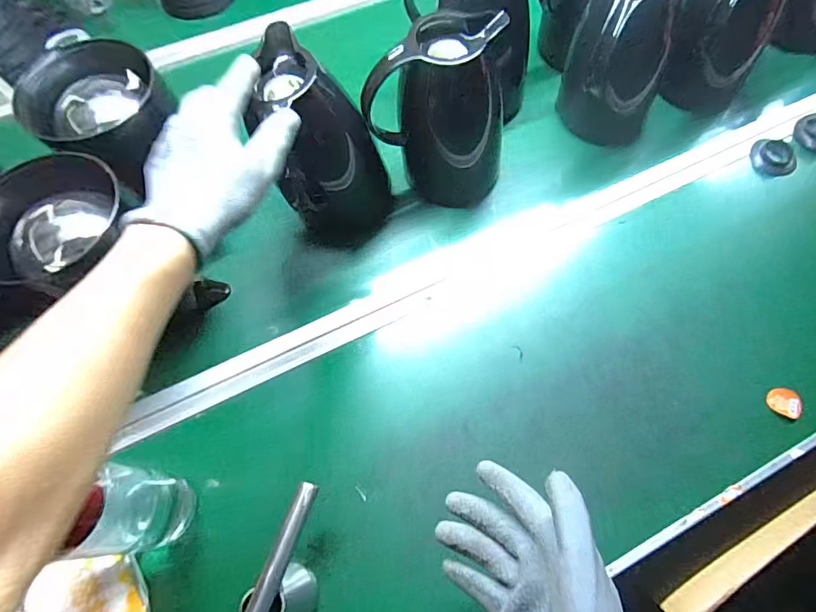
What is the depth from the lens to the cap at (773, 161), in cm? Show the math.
Edges: (749, 158), (796, 158)
Actual span across the line of sight ≈ 6.5 cm
Apparent span = 796 - 749 = 47 px
Focal length ≈ 470 px
Depth = focal length * actual span / apparent span = 470 * 6.5 / 47 = 65.0 cm
